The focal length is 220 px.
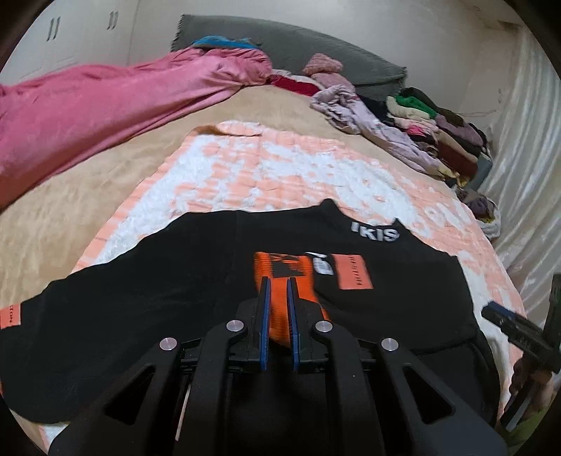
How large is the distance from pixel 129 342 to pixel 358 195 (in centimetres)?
39.8

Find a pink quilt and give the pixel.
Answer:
(88, 119)

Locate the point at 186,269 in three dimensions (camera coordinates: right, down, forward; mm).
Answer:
(-76, 31, 164)

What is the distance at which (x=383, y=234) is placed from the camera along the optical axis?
0.28m

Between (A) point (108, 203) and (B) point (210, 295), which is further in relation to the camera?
(A) point (108, 203)

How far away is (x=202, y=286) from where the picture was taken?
0.517 ft

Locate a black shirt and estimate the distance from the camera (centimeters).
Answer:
(368, 308), 19.0 centimeters

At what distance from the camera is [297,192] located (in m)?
0.33

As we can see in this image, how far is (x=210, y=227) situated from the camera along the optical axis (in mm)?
200

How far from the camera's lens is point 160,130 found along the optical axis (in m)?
0.42

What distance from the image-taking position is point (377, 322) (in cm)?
17.8

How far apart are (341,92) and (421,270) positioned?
97.5 centimetres

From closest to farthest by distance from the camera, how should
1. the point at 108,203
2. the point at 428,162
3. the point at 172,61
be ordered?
the point at 108,203 < the point at 428,162 < the point at 172,61

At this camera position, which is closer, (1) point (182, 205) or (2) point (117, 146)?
(1) point (182, 205)

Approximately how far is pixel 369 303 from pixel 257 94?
1.08 metres

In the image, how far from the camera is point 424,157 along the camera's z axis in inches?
28.06

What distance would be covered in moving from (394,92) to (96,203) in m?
2.23

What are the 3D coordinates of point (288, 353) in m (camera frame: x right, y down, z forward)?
(0.007, 0.094, 0.147)

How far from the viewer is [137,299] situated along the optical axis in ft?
0.46
